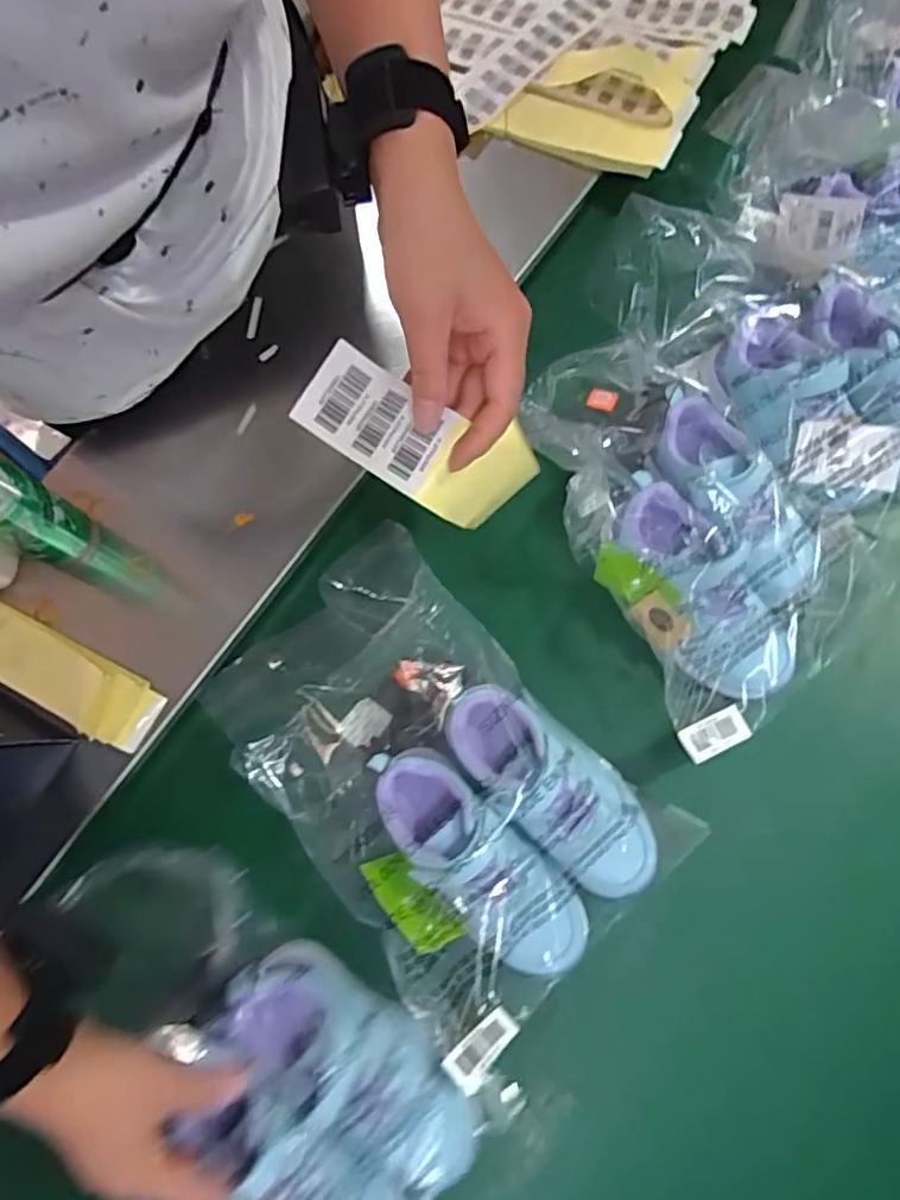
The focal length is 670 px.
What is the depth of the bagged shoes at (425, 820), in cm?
50.7
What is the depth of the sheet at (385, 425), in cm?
37.5
